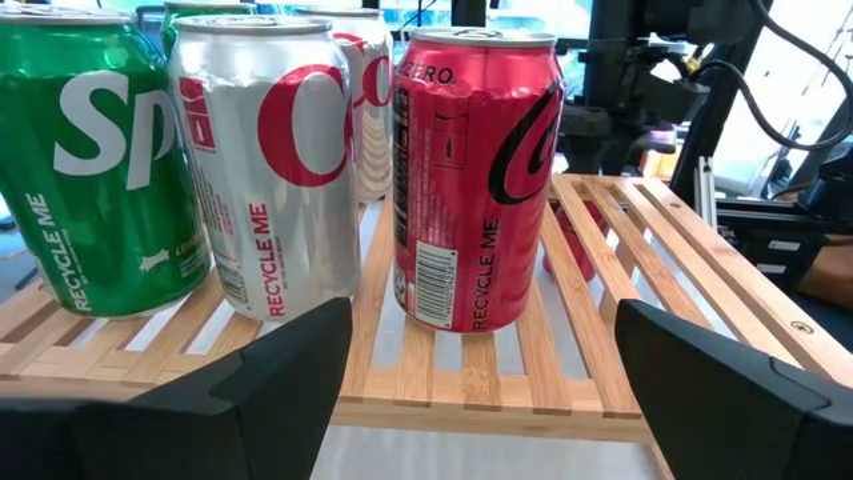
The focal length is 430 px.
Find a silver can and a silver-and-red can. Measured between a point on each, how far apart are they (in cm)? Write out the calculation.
Silver can: pixel (360, 28), depth ≈ 25.4 cm
Silver-and-red can: pixel (477, 78), depth ≈ 13.7 cm
Difference across the image ≈ 9.3 cm
Depth difference = 25.4 - 13.7 = 11.7 cm
Straight-line distance = √(difference across the image² + depth difference²) = √(9.3² + 11.7²) = 14.9 cm
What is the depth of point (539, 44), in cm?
14.1
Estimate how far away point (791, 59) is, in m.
2.19
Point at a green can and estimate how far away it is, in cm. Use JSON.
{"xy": [96, 187], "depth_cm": 15.9}
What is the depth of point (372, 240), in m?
0.27
